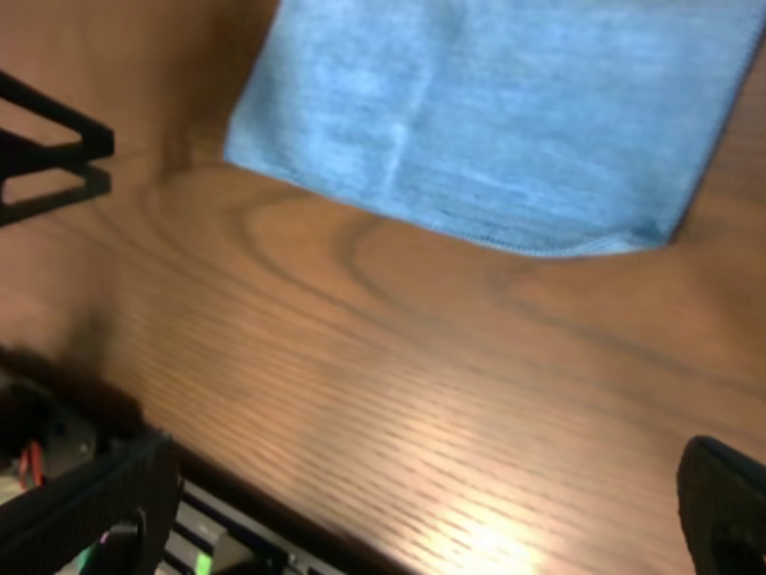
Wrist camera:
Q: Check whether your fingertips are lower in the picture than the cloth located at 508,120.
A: yes
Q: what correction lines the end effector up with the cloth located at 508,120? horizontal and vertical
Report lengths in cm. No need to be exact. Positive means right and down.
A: (+4, -4)
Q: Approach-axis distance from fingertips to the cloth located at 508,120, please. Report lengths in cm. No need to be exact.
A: 20
